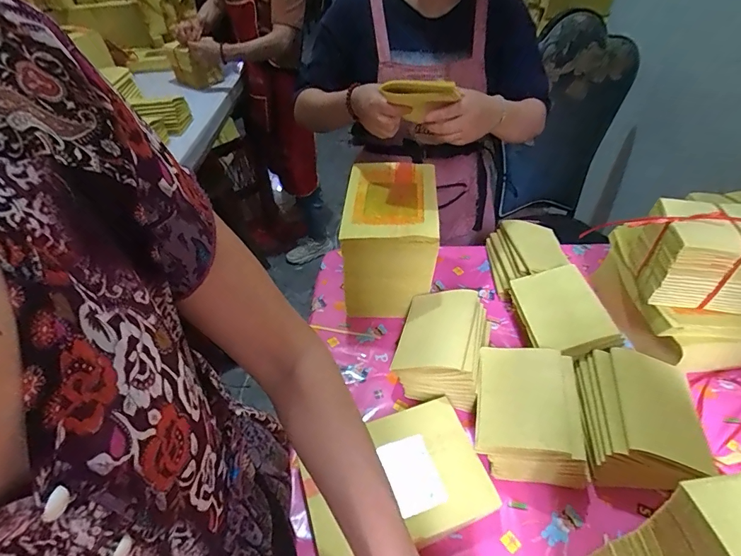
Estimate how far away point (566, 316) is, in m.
0.68
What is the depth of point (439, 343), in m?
0.61
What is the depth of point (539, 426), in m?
0.55
